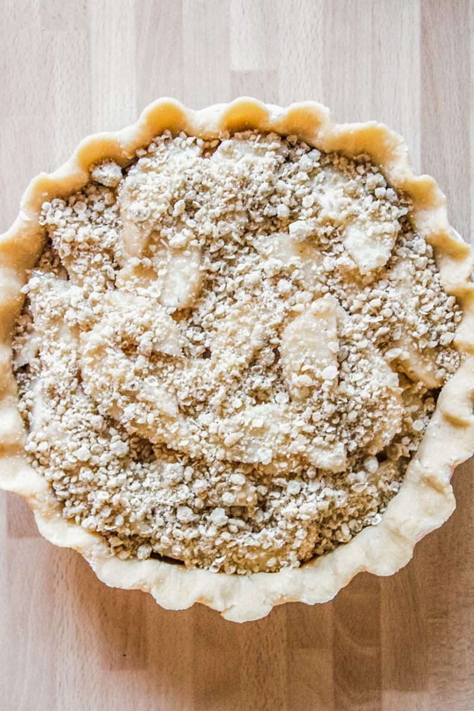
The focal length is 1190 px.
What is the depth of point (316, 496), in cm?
57.0
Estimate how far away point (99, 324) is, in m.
0.569
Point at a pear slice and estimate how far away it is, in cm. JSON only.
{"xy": [310, 346], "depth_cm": 56.2}
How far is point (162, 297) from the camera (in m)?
0.571
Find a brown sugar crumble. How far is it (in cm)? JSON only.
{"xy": [230, 352], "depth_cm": 56.9}
